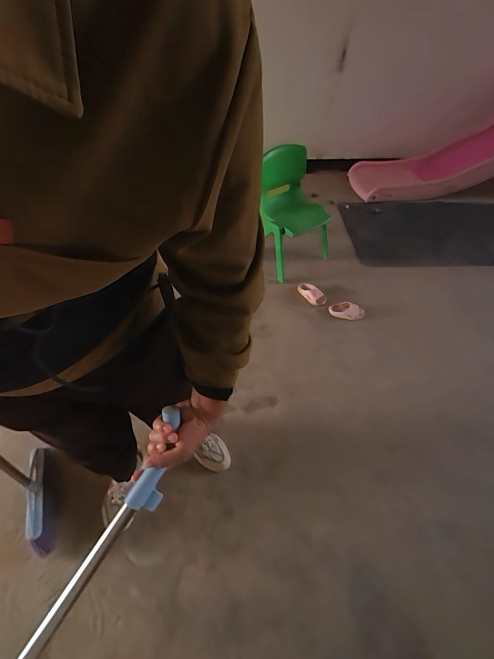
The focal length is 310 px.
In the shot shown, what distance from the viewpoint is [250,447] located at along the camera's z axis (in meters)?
1.102

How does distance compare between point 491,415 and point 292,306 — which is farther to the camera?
point 292,306

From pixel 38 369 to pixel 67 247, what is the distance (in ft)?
0.645

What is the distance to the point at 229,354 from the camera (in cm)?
40.4

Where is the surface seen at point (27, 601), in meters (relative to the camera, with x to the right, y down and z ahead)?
(-0.589, 0.732, 0.842)

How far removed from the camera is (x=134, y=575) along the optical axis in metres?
0.874

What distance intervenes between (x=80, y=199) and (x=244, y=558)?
103.5 cm

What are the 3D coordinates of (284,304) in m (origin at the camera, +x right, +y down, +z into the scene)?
(0.185, -0.124, 1.561)

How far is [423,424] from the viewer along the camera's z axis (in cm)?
116.9

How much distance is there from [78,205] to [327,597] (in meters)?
1.080

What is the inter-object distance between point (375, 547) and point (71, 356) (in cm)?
100.0

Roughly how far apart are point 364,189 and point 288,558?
219.9 cm

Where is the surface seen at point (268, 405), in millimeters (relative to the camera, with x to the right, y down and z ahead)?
(85, 296, 1226)

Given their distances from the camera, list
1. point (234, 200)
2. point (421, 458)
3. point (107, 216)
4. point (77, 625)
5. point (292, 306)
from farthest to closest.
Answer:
point (292, 306)
point (421, 458)
point (77, 625)
point (234, 200)
point (107, 216)

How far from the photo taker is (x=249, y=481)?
1.027 m

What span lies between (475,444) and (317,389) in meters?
0.561

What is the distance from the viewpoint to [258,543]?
929 mm

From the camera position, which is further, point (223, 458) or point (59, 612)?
point (223, 458)

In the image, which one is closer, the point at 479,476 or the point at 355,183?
the point at 479,476

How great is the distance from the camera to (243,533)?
3.095ft

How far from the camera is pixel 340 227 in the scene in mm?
2079

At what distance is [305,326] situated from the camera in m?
1.472

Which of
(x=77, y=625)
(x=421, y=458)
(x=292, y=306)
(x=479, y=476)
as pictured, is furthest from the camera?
(x=292, y=306)
